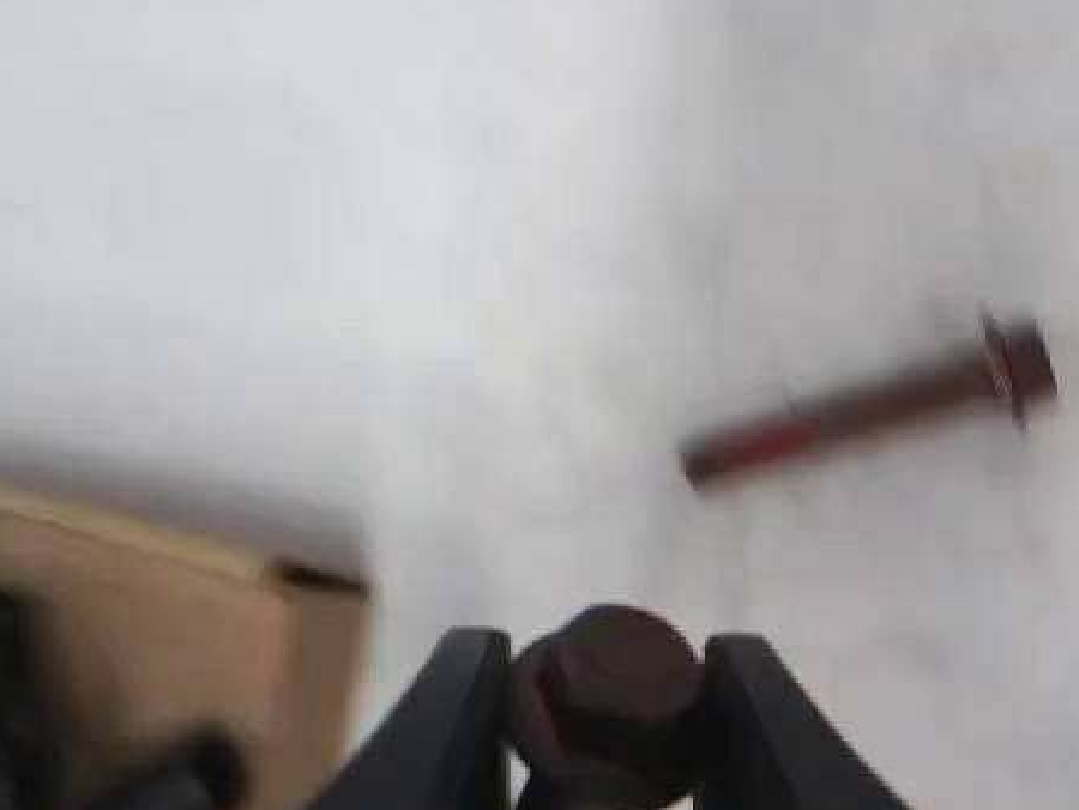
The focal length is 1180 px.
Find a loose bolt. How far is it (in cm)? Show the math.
Location: (878, 403)
Opposite edges: (717, 426), (1049, 359)
Size in pixels = sqrt((1049 - 717)^2 + (426 - 359)^2) = 339 px
Real size ≈ 6.8 cm
Distance from the camera = focal length * real size / size in pixels = 1180 * 6.8 / 339 = 23.7 cm
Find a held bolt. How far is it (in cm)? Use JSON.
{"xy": [603, 705], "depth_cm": 10.8}
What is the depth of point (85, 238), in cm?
31.1
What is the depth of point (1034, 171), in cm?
24.2
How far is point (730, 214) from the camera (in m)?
0.260
